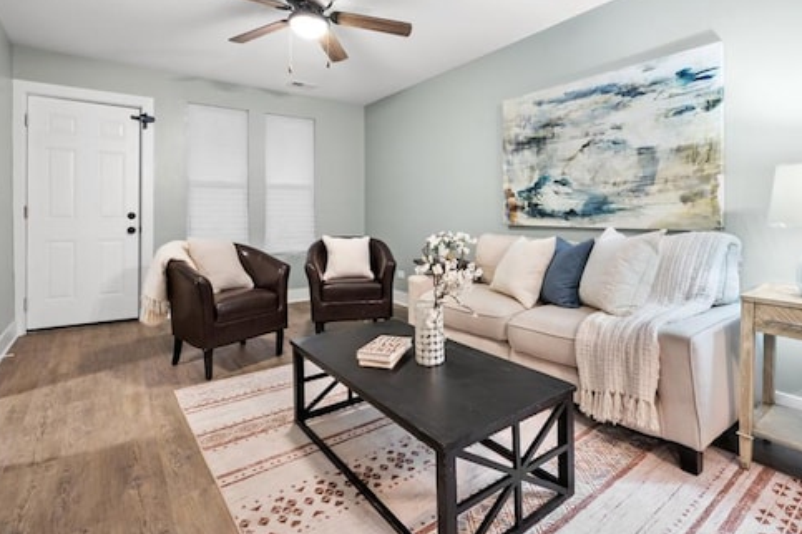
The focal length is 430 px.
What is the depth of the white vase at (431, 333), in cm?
185.9
